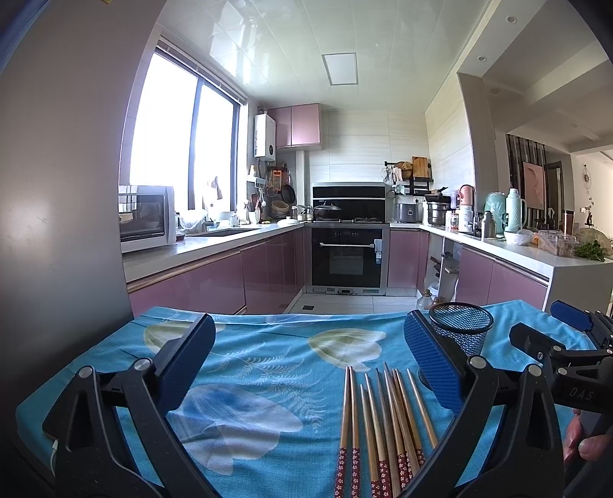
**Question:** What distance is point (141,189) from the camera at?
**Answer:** Somewhere near 2.3 feet.

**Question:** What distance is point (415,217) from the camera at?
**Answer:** Somewhere near 8.0 feet.

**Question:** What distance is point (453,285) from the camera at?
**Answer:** Somewhere near 4.9 feet.

